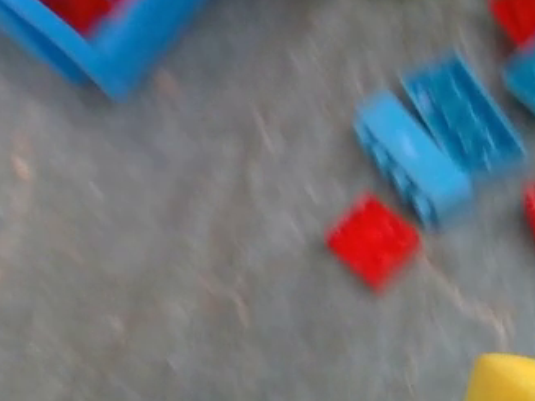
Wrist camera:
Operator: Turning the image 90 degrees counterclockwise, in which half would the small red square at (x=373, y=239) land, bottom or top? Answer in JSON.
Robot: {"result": "top"}
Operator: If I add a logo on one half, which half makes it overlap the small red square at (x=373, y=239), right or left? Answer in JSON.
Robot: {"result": "right"}
